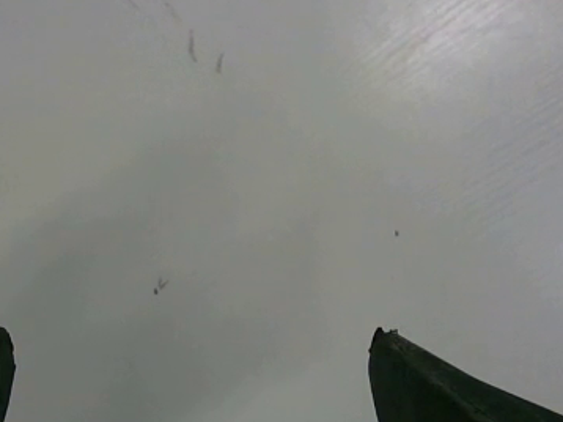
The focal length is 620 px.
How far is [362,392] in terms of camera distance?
1.162ft

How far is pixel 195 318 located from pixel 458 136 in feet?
0.567

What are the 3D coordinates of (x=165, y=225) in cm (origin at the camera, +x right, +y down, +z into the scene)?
(-6.5, 0.9, 34.4)

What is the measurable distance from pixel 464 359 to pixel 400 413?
240 mm

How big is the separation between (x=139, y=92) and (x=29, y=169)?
78 millimetres

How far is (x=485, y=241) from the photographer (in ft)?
1.109

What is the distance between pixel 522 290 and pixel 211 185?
0.580 feet

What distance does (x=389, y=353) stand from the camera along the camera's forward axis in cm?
13.3

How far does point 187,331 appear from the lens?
1.159 ft

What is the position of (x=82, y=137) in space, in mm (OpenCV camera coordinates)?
(-111, -41, 338)

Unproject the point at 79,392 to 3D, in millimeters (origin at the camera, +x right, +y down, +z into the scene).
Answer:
(-125, 112, 362)

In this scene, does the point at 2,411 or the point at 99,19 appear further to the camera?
the point at 99,19

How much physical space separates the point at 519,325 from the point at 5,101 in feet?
1.014

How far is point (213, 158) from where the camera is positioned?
1.106 feet

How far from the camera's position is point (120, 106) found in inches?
13.17

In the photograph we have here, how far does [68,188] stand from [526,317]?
0.861 feet

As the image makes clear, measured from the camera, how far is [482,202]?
0.335 metres

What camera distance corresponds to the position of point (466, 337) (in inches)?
13.64

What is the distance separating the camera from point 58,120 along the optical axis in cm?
33.7

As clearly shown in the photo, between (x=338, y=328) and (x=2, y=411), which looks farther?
(x=338, y=328)
